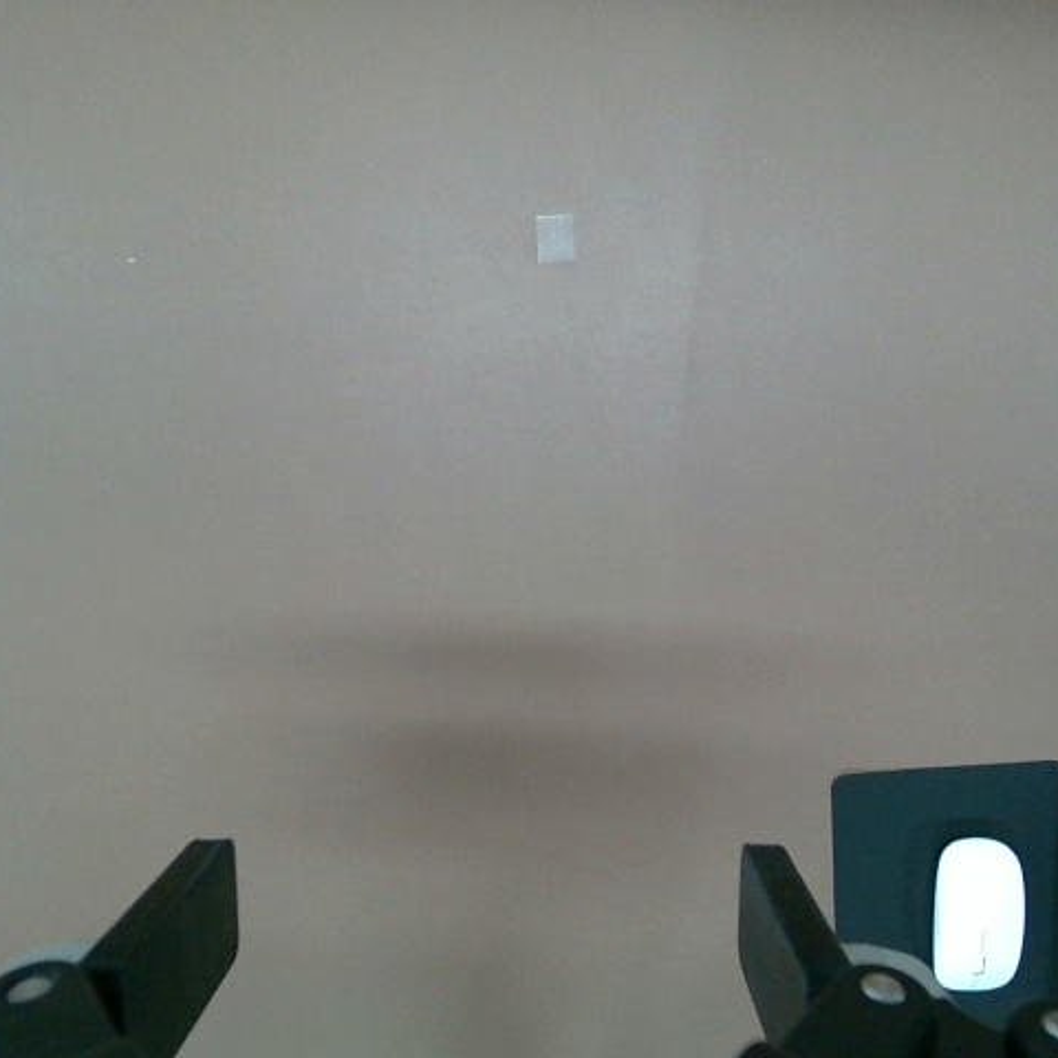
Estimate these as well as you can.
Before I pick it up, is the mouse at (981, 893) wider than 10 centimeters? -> no
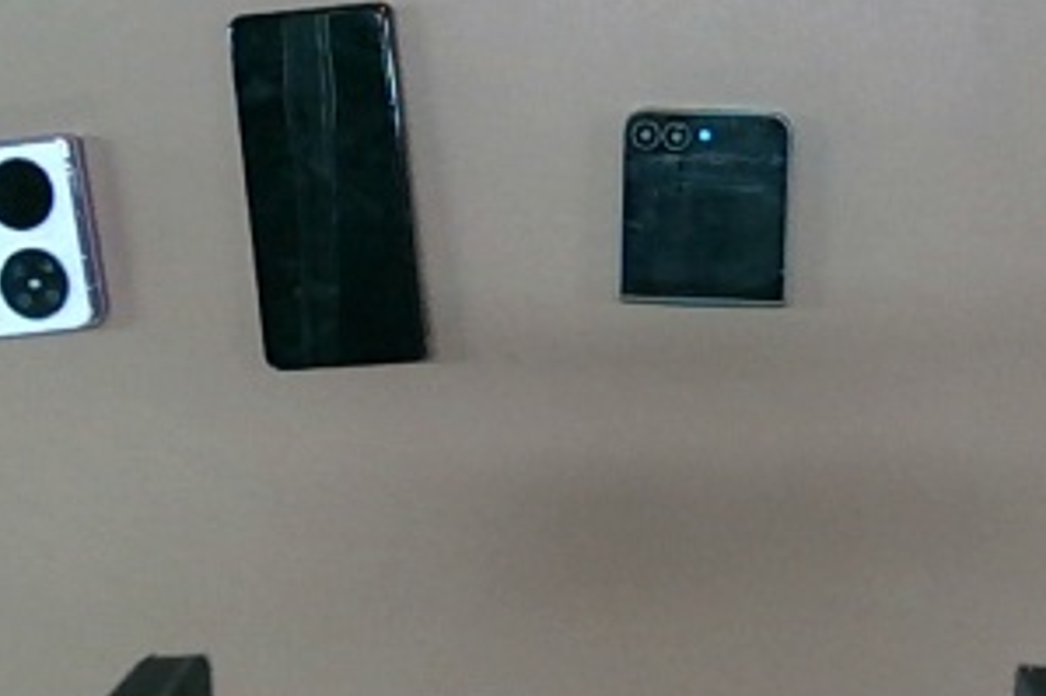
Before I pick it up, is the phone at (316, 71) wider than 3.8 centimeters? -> yes
